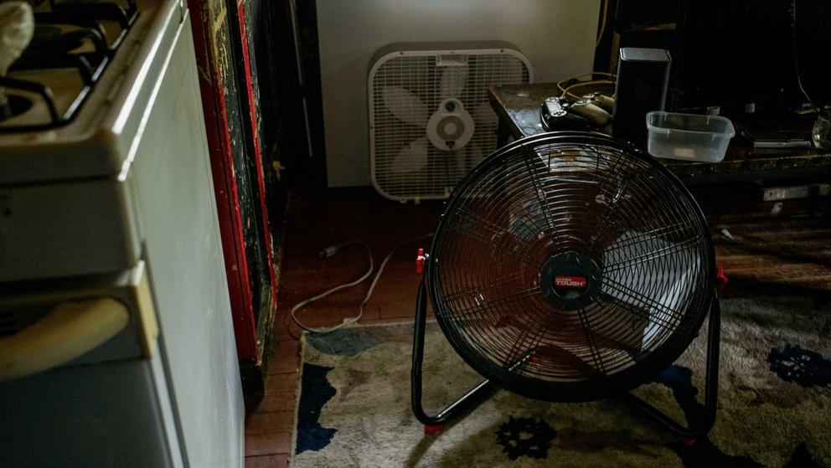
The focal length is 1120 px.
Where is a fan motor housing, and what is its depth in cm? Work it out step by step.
Location: (570, 280)
Edges: (539, 279), (601, 281)
Apparent size = √((601 - 539)² + (281 - 279)²) = 62 px
True size ≈ 12.5 cm
Depth = focal length · true size / apparent size = 1120 · 12.5 / 62 = 225.8 cm
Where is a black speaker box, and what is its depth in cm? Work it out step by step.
Location: (639, 90)
Edges: (626, 139), (650, 48)
Apparent size = √((650 - 626)² + (139 - 48)²) = 94 px
True size ≈ 21.1 cm
Depth = focal length · true size / apparent size = 1120 · 21.1 / 94 = 251.4 cm
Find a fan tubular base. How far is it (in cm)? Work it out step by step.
Location: (629, 398)
Edges: (410, 375), (717, 388)
Apparent size = √((717 - 410)² + (388 - 375)²) = 307 px
True size ≈ 68.6 cm
Depth = focal length · true size / apparent size = 1120 · 68.6 / 307 = 250.3 cm
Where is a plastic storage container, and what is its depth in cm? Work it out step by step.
Location: (688, 136)
Edges: (647, 133), (734, 136)
Apparent size = √((734 - 647)² + (136 - 133)²) = 87 px
True size ≈ 19.4 cm
Depth = focal length · true size / apparent size = 1120 · 19.4 / 87 = 249.7 cm
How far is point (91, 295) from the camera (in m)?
1.618
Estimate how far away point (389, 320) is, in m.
2.955
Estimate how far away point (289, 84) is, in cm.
345.8
